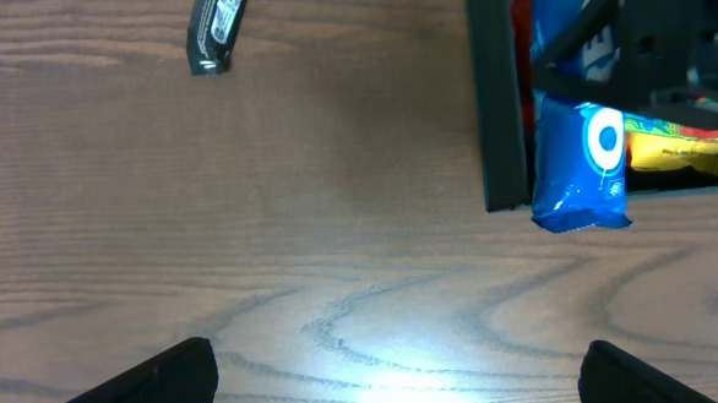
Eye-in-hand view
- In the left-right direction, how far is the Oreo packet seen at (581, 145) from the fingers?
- Roughly 9.2 centimeters right for the Oreo packet seen at (581, 145).
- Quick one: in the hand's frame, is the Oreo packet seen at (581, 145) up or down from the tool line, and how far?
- Around 2.0 centimeters up, I think.
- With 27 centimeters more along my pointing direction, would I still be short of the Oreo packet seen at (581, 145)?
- no
